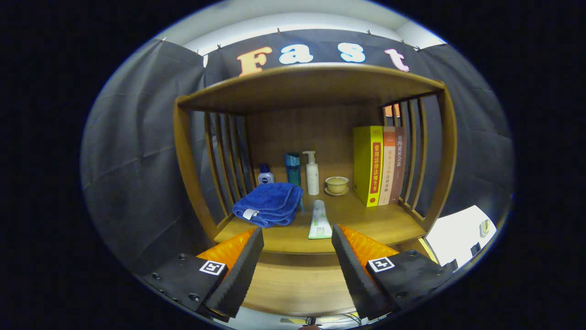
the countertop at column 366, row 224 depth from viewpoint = 12.8 in
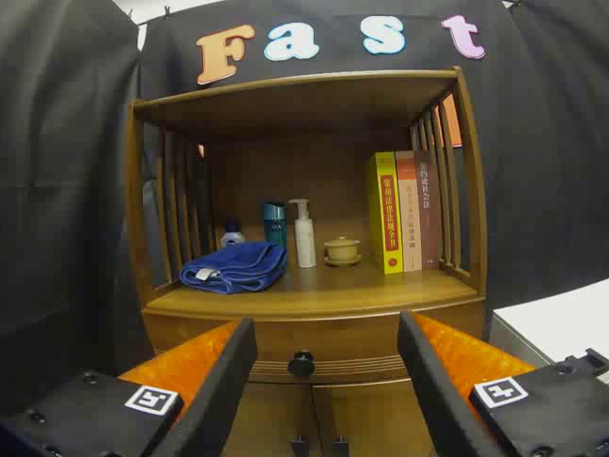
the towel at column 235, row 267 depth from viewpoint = 23.0 in
